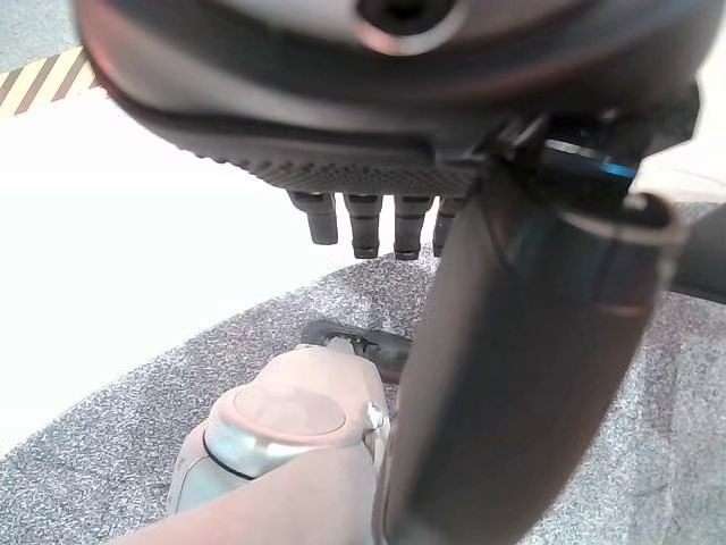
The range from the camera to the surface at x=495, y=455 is 7.2 centimeters.
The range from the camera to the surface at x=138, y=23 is 4.3 centimeters.
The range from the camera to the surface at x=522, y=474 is 7.2 centimeters.
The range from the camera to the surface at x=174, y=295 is 49.3 centimeters.
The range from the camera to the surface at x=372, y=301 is 51.5 centimeters.
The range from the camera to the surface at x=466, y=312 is 6.4 centimeters.
